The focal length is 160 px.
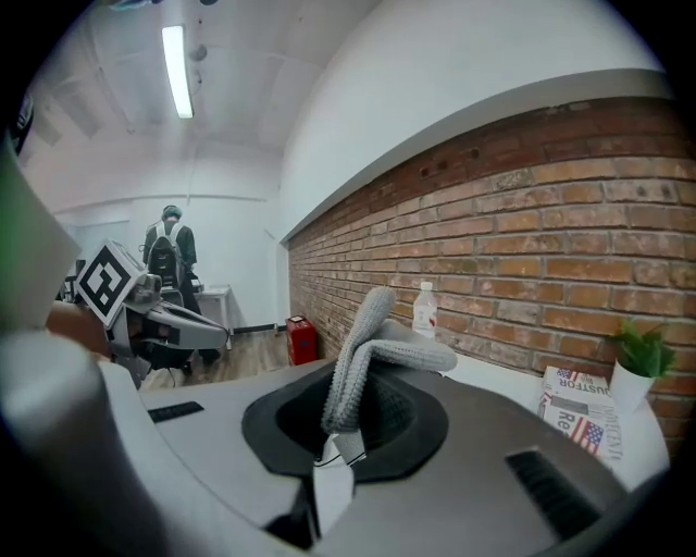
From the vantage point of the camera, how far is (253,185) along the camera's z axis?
2.202 m

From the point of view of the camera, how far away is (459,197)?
42.9 centimetres

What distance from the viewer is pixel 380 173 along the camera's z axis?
643 mm

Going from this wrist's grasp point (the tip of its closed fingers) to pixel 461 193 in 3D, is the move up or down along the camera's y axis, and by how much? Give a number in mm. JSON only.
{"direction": "up", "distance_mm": 317}

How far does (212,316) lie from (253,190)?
1.992m

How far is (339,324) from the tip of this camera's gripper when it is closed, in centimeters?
103.2

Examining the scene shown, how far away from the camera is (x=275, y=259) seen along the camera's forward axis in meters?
2.421

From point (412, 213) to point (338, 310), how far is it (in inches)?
30.50

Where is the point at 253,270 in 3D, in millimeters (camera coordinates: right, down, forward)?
(-1484, -118, 2332)

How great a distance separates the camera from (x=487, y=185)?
0.350 meters

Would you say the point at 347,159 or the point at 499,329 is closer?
the point at 499,329

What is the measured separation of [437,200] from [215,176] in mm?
3020

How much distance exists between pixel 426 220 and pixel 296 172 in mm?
1597

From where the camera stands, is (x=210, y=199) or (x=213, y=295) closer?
(x=213, y=295)

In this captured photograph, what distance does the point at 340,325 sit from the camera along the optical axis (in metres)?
1.093

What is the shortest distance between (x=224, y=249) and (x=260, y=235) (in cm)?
58.5

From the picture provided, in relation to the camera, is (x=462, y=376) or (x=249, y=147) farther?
(x=249, y=147)

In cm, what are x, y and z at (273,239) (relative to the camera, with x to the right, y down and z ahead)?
(-121.1, -60.4, 243.6)

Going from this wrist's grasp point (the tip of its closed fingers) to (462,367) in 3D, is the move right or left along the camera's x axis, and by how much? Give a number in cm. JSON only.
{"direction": "right", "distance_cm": 31.9}

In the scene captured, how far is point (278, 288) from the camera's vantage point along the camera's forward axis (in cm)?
246.4

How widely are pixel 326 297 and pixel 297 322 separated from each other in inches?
15.60

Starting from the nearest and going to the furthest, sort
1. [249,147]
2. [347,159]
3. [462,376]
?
1. [462,376]
2. [347,159]
3. [249,147]

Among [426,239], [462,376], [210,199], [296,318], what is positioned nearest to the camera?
[462,376]

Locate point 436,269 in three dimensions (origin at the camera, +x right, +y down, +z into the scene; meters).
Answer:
(0.293, -0.029, 0.517)

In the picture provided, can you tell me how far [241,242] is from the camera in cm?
220.6

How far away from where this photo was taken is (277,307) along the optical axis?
2.472m

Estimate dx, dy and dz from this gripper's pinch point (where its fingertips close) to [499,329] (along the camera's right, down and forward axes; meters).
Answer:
(0.412, 0.085, 0.236)
